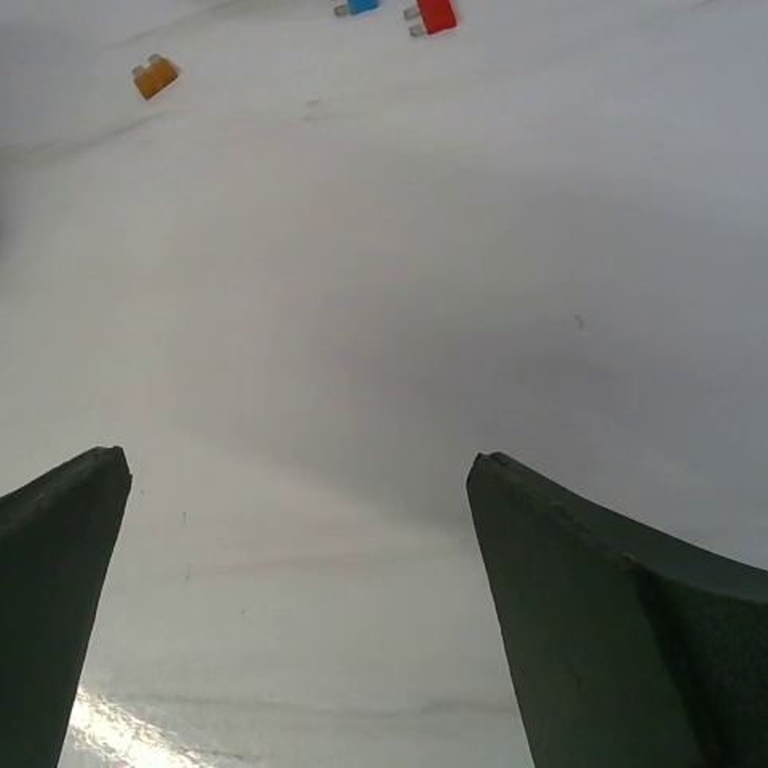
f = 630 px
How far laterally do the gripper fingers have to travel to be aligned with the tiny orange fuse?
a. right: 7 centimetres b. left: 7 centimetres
b
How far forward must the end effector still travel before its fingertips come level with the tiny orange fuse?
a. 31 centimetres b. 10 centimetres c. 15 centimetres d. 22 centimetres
d
